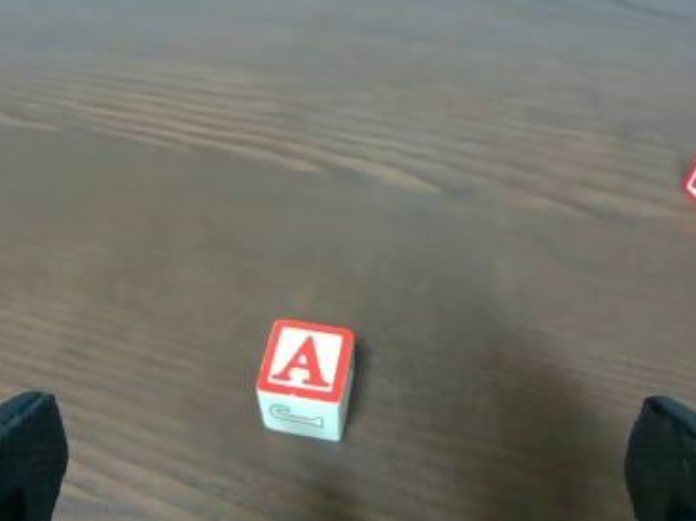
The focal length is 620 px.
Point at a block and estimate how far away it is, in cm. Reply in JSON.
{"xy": [304, 387], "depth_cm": 21.2}
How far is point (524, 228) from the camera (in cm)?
30.2
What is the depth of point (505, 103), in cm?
37.1
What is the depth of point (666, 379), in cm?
24.6
